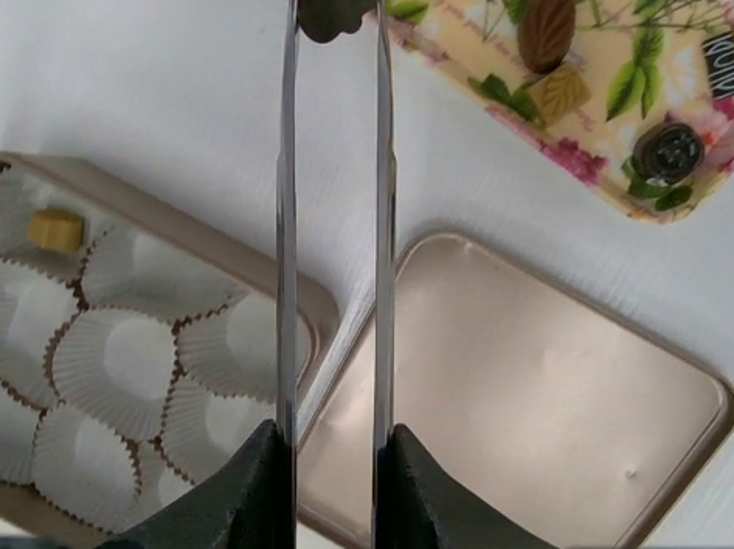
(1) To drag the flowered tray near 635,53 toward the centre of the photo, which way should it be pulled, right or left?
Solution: Left
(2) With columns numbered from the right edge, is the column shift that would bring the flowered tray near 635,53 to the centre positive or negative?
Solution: Positive
